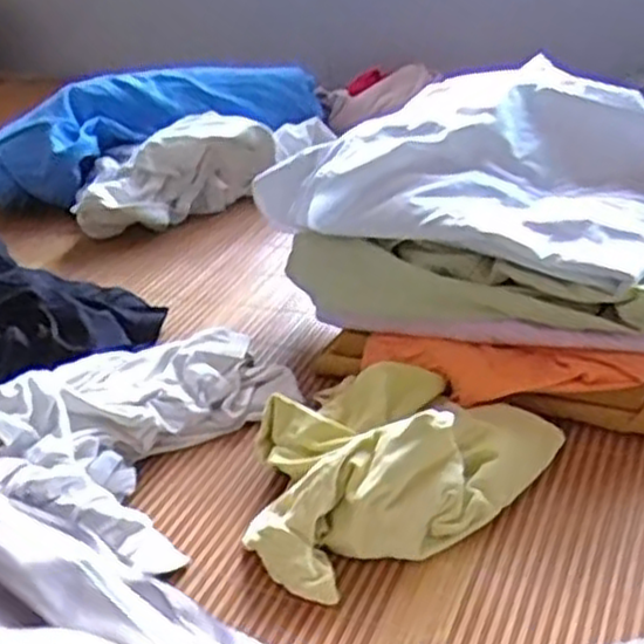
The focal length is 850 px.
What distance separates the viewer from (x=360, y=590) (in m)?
0.53

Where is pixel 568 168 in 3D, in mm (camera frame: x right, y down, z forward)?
(208, -129, 733)

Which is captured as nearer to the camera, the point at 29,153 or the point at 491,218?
the point at 491,218

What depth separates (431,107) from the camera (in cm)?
81.0

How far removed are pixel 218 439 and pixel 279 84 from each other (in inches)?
27.74

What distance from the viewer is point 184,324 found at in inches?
33.21

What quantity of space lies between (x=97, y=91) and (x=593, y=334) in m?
0.80

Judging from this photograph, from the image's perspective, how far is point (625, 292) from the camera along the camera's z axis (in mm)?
595

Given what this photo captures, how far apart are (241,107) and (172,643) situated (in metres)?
0.93

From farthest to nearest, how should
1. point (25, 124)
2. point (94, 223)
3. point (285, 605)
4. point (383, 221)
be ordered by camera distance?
point (25, 124)
point (94, 223)
point (383, 221)
point (285, 605)

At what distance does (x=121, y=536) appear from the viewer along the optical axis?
550 millimetres

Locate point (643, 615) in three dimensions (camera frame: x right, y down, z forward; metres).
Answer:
(0.187, 0.171, 0.490)

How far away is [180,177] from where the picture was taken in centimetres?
107.0

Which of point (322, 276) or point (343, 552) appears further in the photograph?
point (322, 276)

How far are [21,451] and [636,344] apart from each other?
1.463 feet

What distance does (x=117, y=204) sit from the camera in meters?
1.01

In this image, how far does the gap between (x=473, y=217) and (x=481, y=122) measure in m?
0.12

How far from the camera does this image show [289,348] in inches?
31.48

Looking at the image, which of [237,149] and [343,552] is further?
[237,149]

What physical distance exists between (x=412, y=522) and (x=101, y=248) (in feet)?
2.04

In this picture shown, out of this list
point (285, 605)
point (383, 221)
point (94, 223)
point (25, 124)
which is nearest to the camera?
point (285, 605)

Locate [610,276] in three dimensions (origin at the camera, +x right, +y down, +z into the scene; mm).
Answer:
(202, -31, 604)

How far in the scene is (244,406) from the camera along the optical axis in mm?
679
